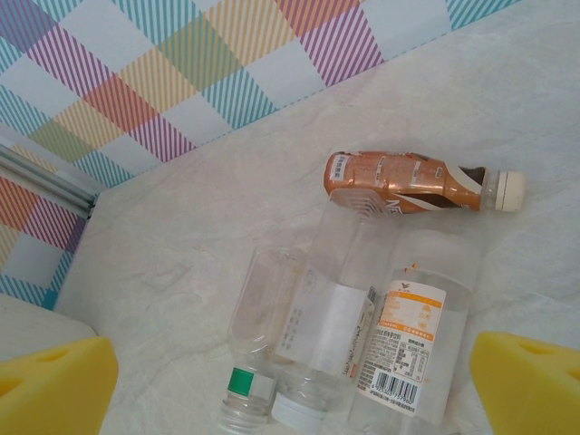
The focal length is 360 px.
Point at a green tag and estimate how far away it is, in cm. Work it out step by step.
Location: (240, 381)
Opposite edges: (237, 392), (244, 371)
Size in pixels = √((244 − 237)² + (392 − 371)²) = 22 px
Real size ≈ 1.8 cm
Distance from the camera = focal length × real size ÷ size in pixels = 360 × 1.8 ÷ 22 = 29.5 cm
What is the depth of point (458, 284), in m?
0.241
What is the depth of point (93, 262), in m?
0.628
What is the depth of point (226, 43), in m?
0.477
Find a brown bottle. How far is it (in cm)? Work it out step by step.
Location: (413, 183)
Opposite edges: (324, 180), (523, 187)
Size in pixels = √((523 − 324)² + (187 − 180)²) = 199 px
Real size ≈ 16.1 cm
Distance from the camera = focal length × real size ÷ size in pixels = 360 × 16.1 ÷ 199 = 29.1 cm
